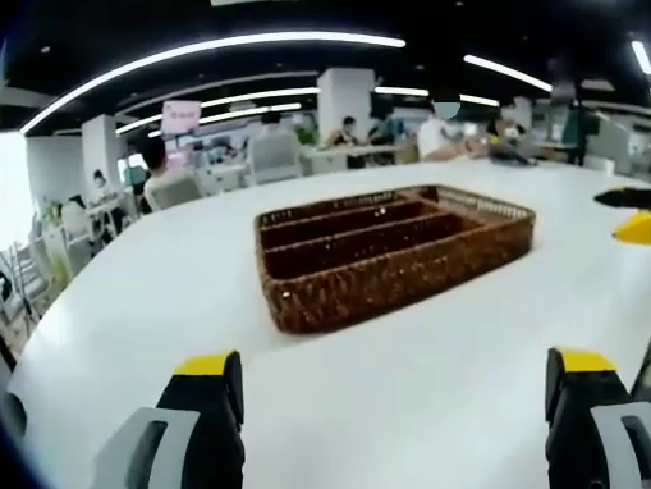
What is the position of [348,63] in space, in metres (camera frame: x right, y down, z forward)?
(0.243, -3.017, 3.806)

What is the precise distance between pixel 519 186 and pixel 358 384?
79.2 centimetres

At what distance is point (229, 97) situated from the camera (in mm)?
4331

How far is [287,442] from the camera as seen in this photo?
13.2cm

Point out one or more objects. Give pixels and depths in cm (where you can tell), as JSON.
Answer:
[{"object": "white table", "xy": [431, 410], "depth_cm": 13.7}, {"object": "wicker tray", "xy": [393, 250]}]

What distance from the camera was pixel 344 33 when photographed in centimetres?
278.2

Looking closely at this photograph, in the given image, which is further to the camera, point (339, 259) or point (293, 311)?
point (339, 259)

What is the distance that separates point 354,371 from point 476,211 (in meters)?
0.355

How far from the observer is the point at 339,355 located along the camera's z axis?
20.1 centimetres

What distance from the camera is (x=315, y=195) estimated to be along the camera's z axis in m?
0.776

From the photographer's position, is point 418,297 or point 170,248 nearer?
point 418,297

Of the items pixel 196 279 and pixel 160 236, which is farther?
pixel 160 236

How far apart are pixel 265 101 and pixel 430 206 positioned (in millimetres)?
5040

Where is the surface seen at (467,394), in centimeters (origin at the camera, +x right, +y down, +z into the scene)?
(8.7, 10.0, 13.9)

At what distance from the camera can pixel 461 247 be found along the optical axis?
251mm

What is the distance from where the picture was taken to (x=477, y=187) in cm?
66.7

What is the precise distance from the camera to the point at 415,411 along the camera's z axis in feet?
0.457

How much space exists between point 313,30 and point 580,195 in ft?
11.608
